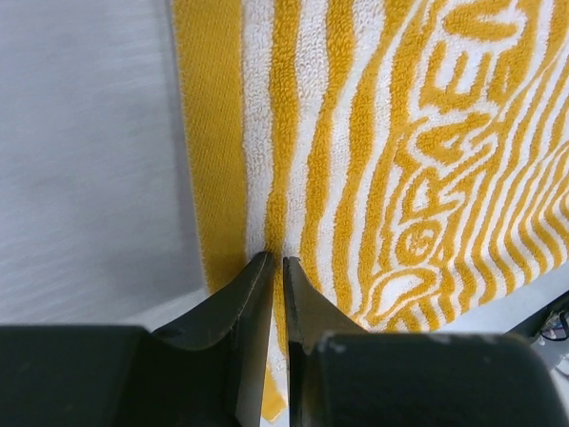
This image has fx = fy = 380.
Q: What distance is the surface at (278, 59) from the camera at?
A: about 11.1 cm
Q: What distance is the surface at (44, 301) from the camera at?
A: about 10.9 cm
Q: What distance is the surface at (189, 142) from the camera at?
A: about 10.8 cm
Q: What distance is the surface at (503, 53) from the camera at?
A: about 15.9 cm
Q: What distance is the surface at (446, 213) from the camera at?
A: about 20.2 cm
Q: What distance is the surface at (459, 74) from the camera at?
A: about 15.3 cm
